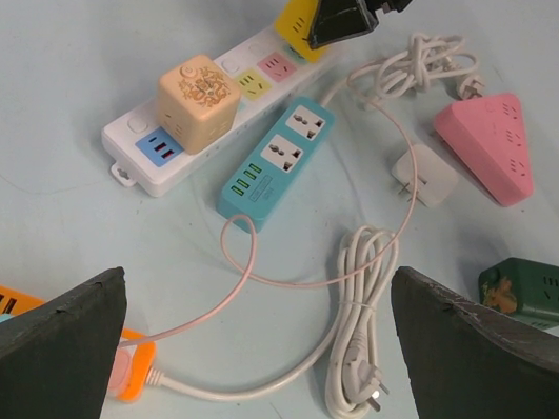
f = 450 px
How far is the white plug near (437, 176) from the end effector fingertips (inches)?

Around 16.0 inches

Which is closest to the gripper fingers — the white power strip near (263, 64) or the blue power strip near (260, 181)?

The blue power strip

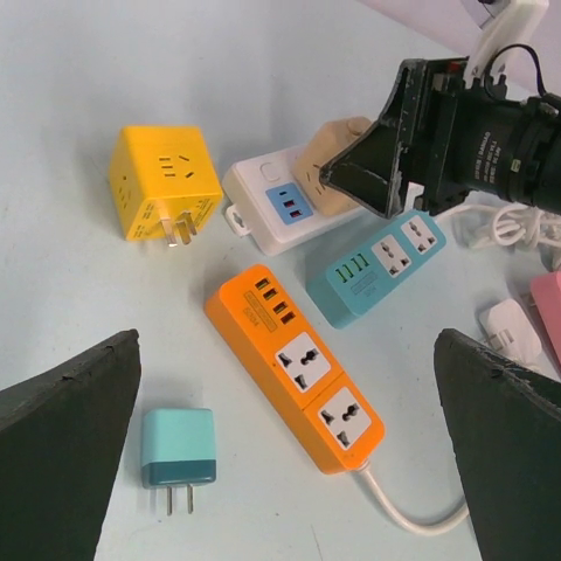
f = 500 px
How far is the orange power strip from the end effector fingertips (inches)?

Around 8.2 inches

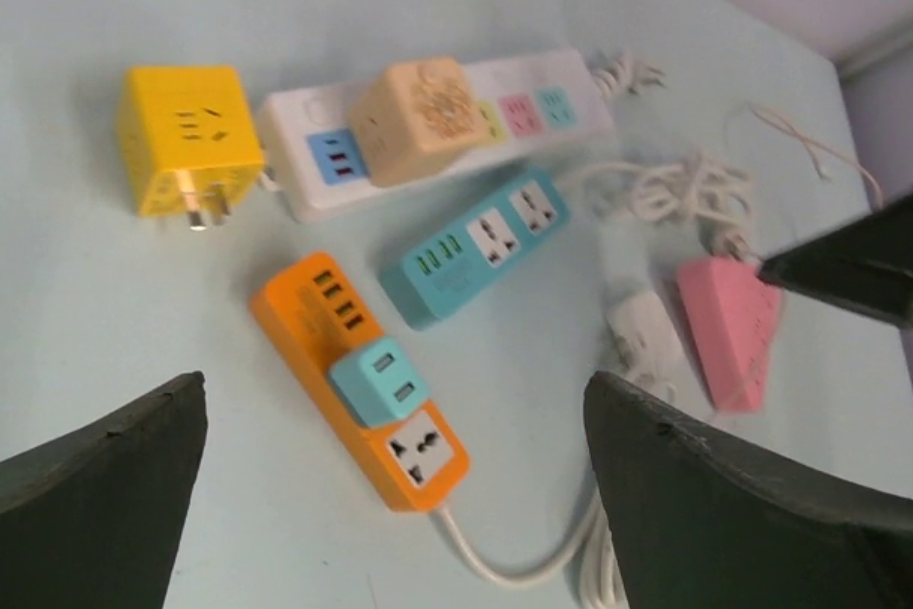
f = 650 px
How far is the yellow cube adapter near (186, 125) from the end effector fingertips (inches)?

Around 9.1 inches

